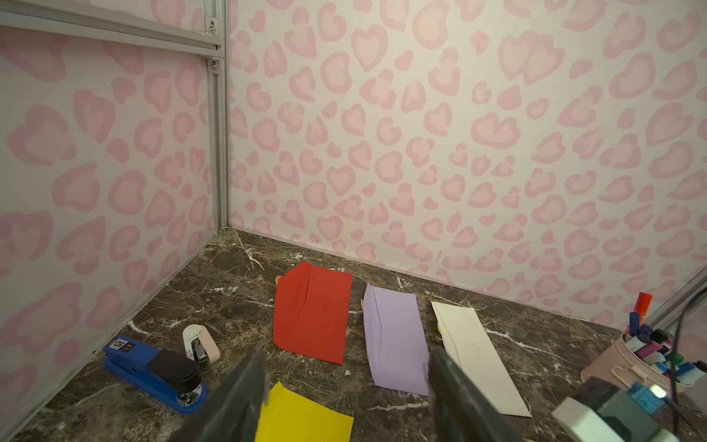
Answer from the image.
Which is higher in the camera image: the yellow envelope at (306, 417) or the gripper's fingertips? the gripper's fingertips
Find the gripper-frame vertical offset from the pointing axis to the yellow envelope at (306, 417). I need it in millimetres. down by 300 mm
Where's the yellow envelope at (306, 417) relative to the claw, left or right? left
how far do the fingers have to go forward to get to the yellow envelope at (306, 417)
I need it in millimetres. 130 mm
